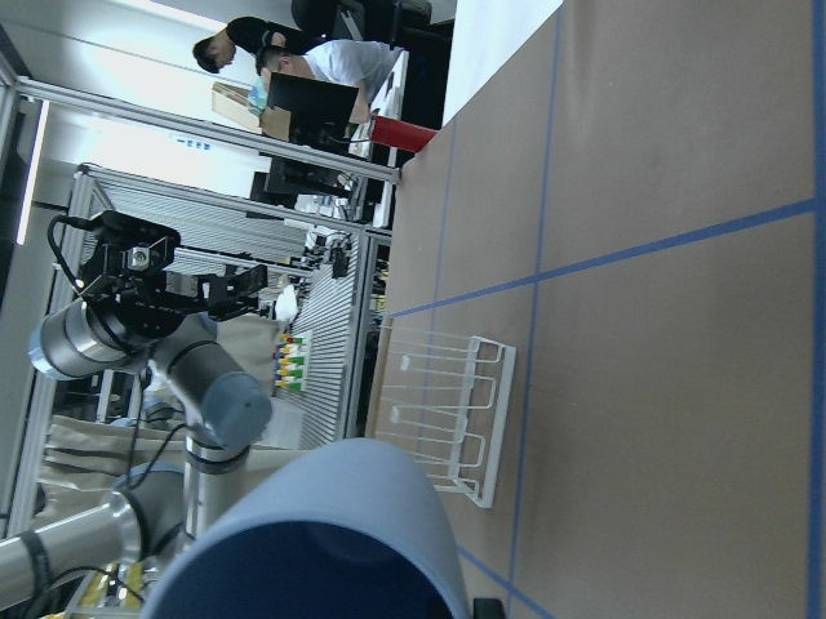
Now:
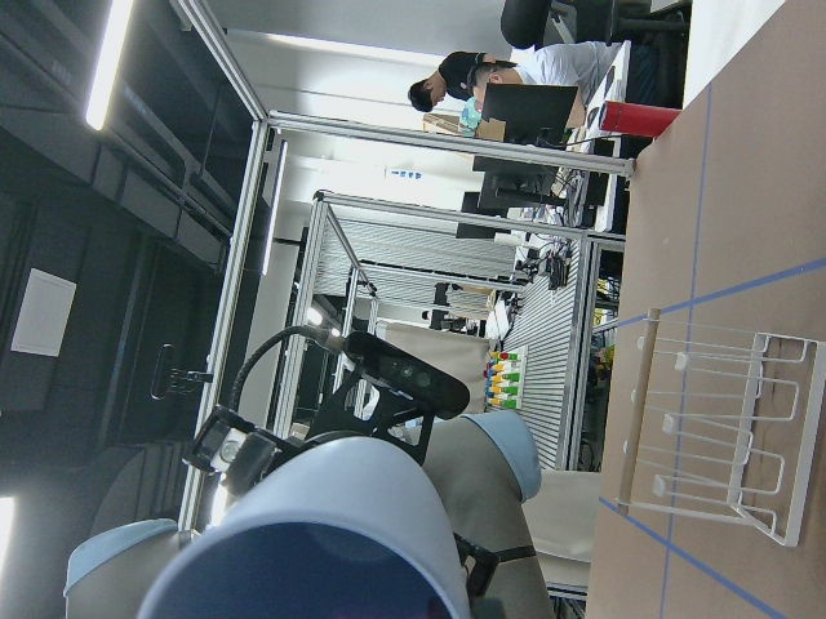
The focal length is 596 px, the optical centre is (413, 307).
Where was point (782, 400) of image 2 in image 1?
[485, 392]
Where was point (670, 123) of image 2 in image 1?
[427, 142]
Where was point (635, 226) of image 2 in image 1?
[398, 231]
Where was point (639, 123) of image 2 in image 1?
[403, 139]
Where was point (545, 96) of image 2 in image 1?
[327, 93]
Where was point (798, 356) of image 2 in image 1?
[495, 357]
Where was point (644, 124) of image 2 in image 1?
[407, 140]
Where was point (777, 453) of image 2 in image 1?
[480, 434]
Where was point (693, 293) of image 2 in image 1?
[436, 297]
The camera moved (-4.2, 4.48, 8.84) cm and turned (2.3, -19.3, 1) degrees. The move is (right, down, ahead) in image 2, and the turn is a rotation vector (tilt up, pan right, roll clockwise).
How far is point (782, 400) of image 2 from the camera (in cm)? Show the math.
In image 1: (485, 392)
Lens distortion: small
Without the rotation = (485, 392) rotated by (-2.3, 19.3, -1) degrees = (709, 424)
Parallax in x = 709 - 782 = -73 px
Pixels from centre = 709 - 413 = 296 px
Depth = (focal length * move right - pixels from centre * move ahead) / parallax = (596 * (-4.2) - 296 * 8.84) / (-73) = (-2503.2 - 2616.64) / (-73) = -5119.84 / (-73) = 70.1 cm
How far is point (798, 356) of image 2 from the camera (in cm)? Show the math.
In image 1: (495, 357)
Lens distortion: small
Without the rotation = (495, 357) rotated by (-2.3, 19.3, -1) degrees = (721, 385)
Parallax in x = 721 - 798 = -77 px
Pixels from centre = 721 - 413 = 308 px
Depth = (focal length * move right - pixels from centre * move ahead) / parallax = (596 * (-4.2) - 308 * 8.84) / (-77) = (-2503.2 - 2722.72) / (-77) = -5225.92 / (-77) = 67.9 cm
